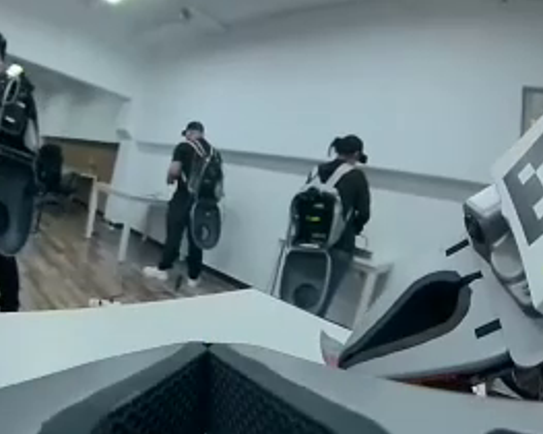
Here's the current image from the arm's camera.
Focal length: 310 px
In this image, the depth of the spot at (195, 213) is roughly 9.1 feet.
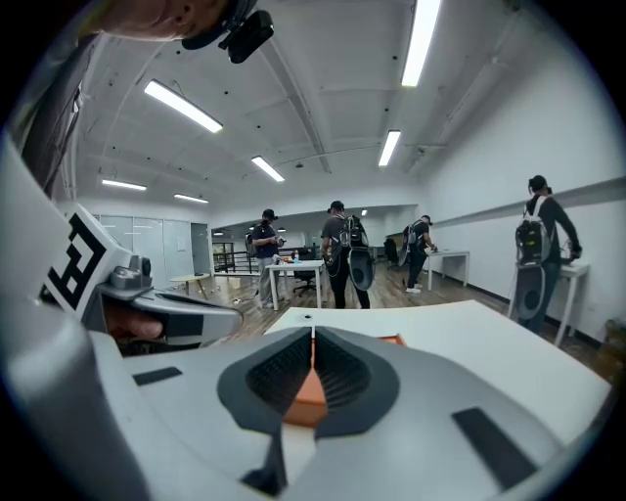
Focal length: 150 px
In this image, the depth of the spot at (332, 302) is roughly 8.0 feet.
